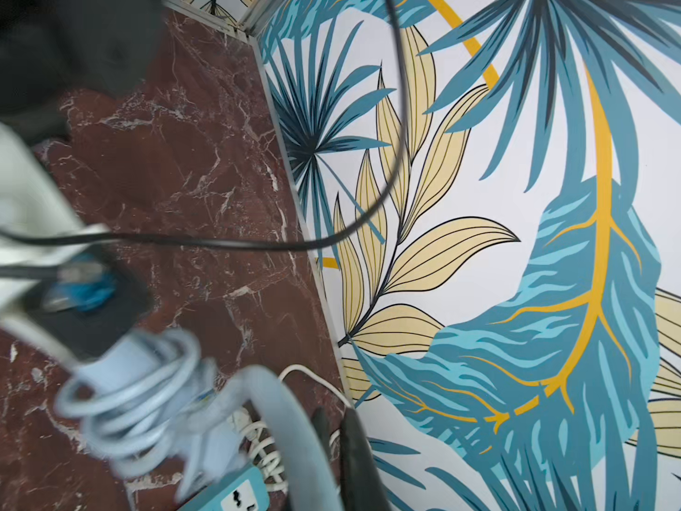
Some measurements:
Pixel (230, 217) is how far from the camera?
approximately 495 mm
distance camera pixel (173, 10)
approximately 514 mm
What depth would a depth sensor at the camera report for pixel (569, 223)?
approximately 392 mm
What's the z-distance of pixel (498, 37) from the camera?
approximately 411 mm
Tell me the distance from the viewpoint to pixel (167, 148).
approximately 445 mm
Pixel (583, 338) from pixel (498, 37), distance?
approximately 376 mm
Taking depth into account, what's the distance between pixel (569, 223) and pixel (230, 217)?
approximately 470 mm
